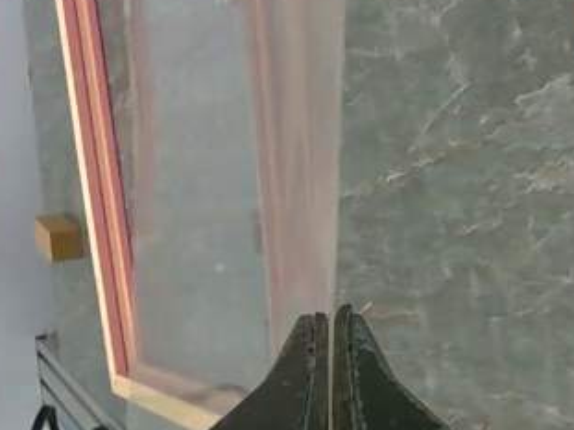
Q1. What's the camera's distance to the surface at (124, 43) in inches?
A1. 19.3

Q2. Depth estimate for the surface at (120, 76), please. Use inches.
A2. 19.8

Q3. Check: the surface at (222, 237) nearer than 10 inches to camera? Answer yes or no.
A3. no

